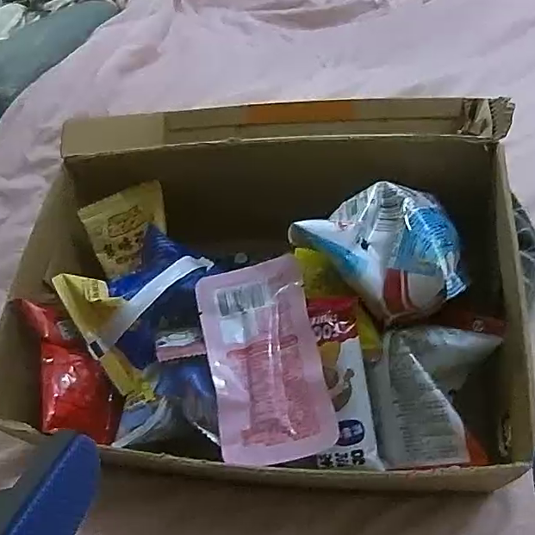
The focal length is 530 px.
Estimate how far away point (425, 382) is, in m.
0.259
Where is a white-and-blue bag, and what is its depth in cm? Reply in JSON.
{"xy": [397, 246], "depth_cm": 26.5}
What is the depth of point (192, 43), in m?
0.825
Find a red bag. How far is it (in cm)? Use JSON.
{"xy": [71, 382], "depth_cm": 25.7}
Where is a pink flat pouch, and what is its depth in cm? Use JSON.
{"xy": [264, 368], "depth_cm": 26.9}
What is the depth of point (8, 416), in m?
0.263
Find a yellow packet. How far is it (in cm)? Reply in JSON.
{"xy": [127, 225], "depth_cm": 34.2}
